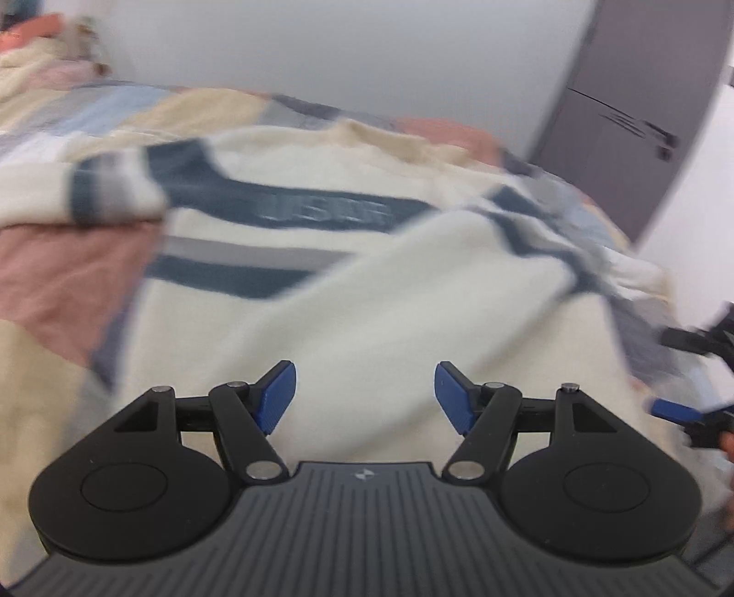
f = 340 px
The spot at 117,190 is less than 61 cm from camera, true? True or false?
True.

is the spot at 77,379 more distant from the lens than the white wall at 321,46
True or false?
False.

Looking at this photo, what's the depth of the cream fleece sweater at 349,294? Use cm. Number only.
26.4

what is distance of the spot at 235,276 to the camera
Use cm. Number only.
25.7

